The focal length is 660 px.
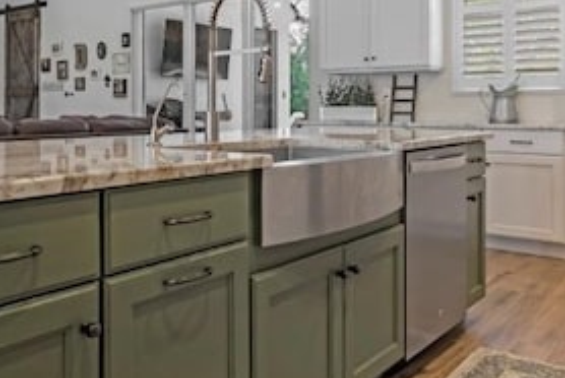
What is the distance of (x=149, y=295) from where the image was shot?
143cm

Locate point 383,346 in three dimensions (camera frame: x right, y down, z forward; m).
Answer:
(0.34, 0.54, 2.40)

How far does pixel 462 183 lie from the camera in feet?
9.61

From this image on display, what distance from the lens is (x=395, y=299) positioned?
247 cm

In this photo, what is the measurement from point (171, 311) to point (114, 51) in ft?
22.9

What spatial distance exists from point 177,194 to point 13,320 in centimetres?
46

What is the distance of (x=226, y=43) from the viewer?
7102 millimetres

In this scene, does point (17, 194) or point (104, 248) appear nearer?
point (17, 194)

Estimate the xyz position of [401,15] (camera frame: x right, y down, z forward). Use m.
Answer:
(0.97, -1.43, 5.29)

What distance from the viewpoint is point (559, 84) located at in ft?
16.0

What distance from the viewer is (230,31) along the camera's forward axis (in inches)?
279

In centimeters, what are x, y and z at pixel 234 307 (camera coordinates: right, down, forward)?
(-12, 29, 168)

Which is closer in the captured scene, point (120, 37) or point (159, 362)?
point (159, 362)

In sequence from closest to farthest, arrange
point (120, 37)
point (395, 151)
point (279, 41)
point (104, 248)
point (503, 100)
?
1. point (104, 248)
2. point (395, 151)
3. point (503, 100)
4. point (279, 41)
5. point (120, 37)

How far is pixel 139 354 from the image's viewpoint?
1.43 m

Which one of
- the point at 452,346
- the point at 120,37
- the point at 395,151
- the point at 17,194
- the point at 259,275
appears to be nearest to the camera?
the point at 17,194

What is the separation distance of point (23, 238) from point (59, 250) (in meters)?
0.08

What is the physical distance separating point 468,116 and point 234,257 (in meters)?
4.06

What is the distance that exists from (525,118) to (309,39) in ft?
6.87

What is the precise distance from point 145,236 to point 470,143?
1.99 meters

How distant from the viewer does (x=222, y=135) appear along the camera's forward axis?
8.48 ft

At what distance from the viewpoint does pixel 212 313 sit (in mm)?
1618
